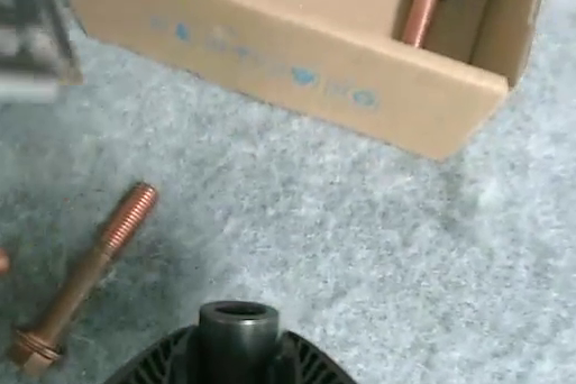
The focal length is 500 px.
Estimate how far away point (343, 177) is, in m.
0.193
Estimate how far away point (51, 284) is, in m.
0.178
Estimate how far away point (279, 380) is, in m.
0.113
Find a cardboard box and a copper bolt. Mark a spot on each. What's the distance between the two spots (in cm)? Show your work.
Cardboard box: pixel (308, 45), depth ~ 16.0 cm
Copper bolt: pixel (36, 348), depth ~ 16.4 cm
Difference across the image ~ 13.0 cm
Depth difference = 16.4 - 16.0 = 0.4 cm
Total distance = sqrt(difference across the image**2 + depth difference**2) = sqrt(13.0**2 + 0.4**2) = 13.0 cm
